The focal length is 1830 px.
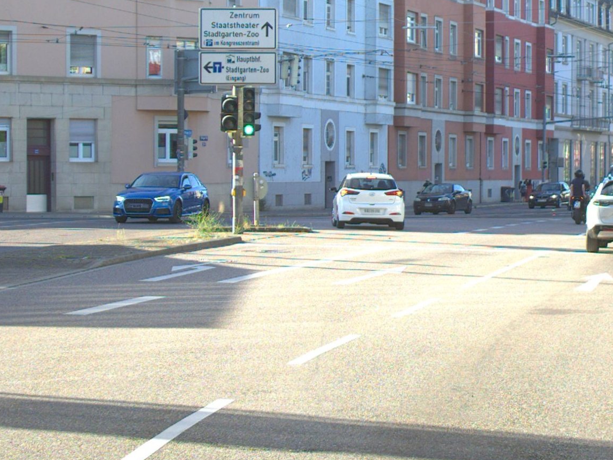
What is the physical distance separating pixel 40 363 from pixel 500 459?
5.54 meters

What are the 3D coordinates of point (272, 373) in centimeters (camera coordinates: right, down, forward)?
(-25, 105, 1360)

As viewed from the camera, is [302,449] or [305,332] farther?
[305,332]

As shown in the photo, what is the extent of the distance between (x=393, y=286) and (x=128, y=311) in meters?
5.74

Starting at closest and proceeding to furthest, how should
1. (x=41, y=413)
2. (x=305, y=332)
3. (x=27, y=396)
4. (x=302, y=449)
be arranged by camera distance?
(x=302, y=449) → (x=41, y=413) → (x=27, y=396) → (x=305, y=332)

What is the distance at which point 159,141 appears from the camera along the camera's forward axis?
7478 centimetres

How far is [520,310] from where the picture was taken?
1988cm

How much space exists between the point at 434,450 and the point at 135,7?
6536 cm

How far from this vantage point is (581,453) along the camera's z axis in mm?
9884

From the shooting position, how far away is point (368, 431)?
10.6 metres

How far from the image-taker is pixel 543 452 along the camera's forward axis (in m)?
9.86

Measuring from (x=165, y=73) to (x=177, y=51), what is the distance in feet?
3.41

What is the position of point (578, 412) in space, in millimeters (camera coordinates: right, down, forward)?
(1721, 1151, 11586)

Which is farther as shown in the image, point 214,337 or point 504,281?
point 504,281

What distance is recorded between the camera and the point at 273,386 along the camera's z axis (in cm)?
1278

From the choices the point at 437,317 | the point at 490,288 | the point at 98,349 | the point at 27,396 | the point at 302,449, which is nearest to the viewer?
the point at 302,449

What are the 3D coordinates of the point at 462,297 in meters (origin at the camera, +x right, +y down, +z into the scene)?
(1.86, 0.80, 21.76)

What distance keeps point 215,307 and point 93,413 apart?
27.7 feet

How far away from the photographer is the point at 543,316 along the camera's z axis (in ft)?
63.2

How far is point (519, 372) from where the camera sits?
45.4 feet

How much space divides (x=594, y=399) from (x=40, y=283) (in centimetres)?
1204

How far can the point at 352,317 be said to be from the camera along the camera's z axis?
61.4ft

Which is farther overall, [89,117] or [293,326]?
[89,117]
